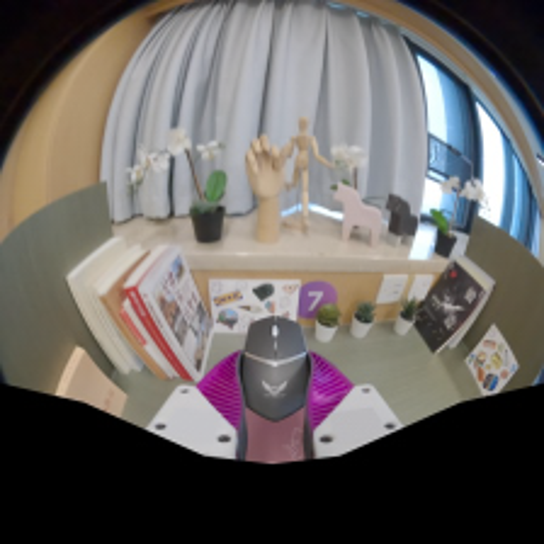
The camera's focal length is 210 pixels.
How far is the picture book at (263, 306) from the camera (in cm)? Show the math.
True span ~ 20.9 cm
Edges: (212, 306), (297, 306)
Span in pixels = 297 - 212 = 85 px
Depth = focal length * true span / span in pixels = 210 * 20.9 / 85 = 51.6 cm
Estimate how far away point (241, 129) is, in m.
0.58
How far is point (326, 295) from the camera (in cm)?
52.0
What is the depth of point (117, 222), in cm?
67.0
